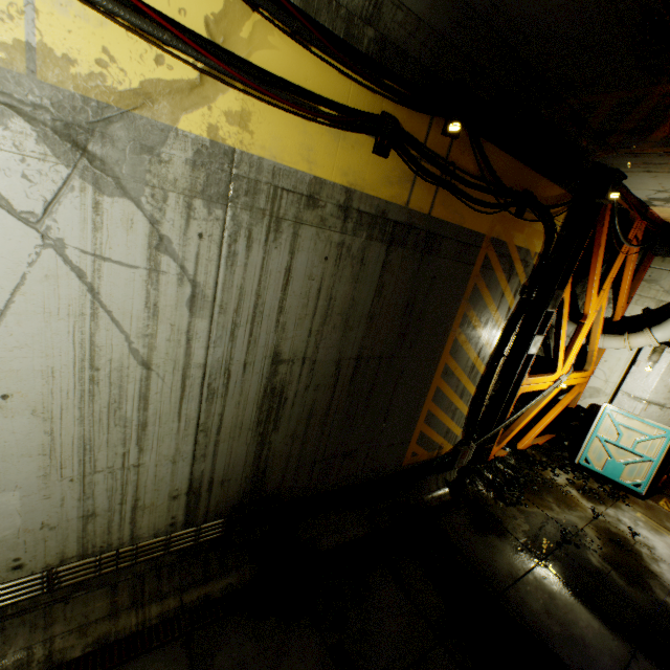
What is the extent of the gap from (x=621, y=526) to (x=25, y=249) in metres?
11.7

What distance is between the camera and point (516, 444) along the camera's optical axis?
32.3 ft

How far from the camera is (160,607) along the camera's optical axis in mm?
4180

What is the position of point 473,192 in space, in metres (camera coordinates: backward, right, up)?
(-4.68, 1.94, 2.00)

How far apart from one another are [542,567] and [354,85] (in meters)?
8.22

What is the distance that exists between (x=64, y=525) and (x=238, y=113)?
4294mm

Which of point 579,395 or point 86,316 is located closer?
point 86,316

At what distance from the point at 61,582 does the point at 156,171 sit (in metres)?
4.32

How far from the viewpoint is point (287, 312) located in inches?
151

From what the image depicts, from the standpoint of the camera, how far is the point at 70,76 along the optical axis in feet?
7.37

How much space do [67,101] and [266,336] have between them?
2.45 metres

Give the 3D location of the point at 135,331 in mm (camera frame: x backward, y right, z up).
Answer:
(-3059, -1821, 33)

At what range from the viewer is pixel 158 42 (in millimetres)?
2408

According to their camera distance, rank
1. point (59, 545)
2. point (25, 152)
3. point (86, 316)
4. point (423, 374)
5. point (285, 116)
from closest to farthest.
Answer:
point (25, 152) → point (86, 316) → point (285, 116) → point (59, 545) → point (423, 374)

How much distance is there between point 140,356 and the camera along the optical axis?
3166 millimetres

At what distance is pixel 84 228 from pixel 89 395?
148cm

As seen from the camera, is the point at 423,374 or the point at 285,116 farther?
the point at 423,374

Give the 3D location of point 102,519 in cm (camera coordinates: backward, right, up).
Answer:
(-359, -250, -198)

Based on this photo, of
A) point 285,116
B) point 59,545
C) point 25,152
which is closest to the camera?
point 25,152

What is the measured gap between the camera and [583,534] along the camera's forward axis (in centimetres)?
732

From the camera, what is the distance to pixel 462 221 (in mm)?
4785

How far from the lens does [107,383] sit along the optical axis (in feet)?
10.2

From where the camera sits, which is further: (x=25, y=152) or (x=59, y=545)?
(x=59, y=545)
